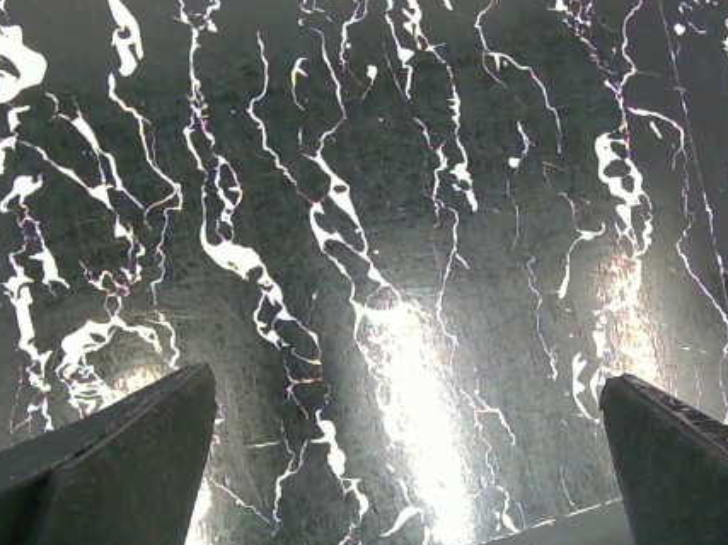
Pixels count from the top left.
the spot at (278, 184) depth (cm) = 34.6
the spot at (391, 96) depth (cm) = 35.8
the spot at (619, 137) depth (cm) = 37.3
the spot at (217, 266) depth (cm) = 33.8
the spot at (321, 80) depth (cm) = 35.4
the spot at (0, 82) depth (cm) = 33.4
